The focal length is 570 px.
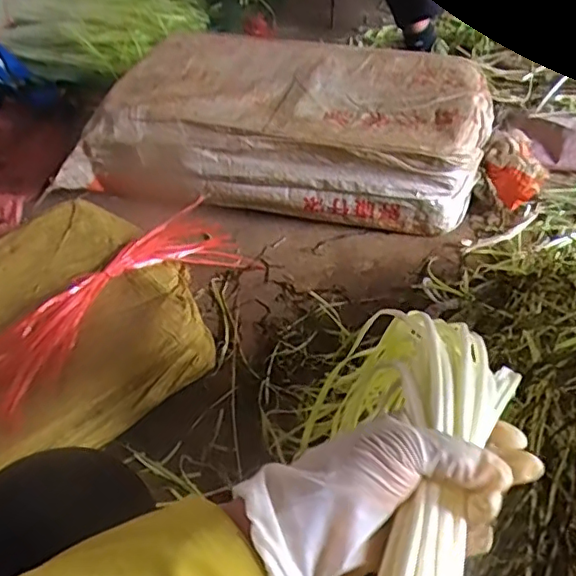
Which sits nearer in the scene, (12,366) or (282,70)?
(12,366)

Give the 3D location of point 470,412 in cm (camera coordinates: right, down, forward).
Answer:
(10.4, 7.1, 32.7)

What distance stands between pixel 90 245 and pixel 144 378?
0.224 m

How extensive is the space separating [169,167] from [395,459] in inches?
35.71

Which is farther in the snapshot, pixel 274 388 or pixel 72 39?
pixel 72 39

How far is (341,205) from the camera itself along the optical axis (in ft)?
3.114

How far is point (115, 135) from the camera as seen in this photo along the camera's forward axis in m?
0.981

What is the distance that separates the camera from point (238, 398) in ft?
2.565

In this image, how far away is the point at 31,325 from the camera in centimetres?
70.0

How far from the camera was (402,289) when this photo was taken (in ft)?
2.966

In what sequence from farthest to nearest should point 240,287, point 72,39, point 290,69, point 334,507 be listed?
point 72,39 → point 290,69 → point 240,287 → point 334,507

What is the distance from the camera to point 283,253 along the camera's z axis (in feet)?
3.186

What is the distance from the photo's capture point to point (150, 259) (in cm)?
79.0

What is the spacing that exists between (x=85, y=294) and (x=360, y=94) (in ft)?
1.889

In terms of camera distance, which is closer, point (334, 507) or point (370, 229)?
point (334, 507)

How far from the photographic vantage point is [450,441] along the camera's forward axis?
29.1 centimetres

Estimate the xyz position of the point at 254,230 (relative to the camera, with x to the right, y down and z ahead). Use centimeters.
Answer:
(-6.0, -10.2, 101.9)

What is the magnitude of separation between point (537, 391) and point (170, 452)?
1.466 ft

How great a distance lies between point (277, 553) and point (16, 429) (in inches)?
18.33

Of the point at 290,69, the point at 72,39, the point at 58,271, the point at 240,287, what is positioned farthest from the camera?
the point at 72,39

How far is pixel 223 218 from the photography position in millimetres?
1037

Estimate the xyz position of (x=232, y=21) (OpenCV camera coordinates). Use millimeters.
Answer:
(-160, -768, 1652)

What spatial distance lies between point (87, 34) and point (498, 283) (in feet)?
3.568
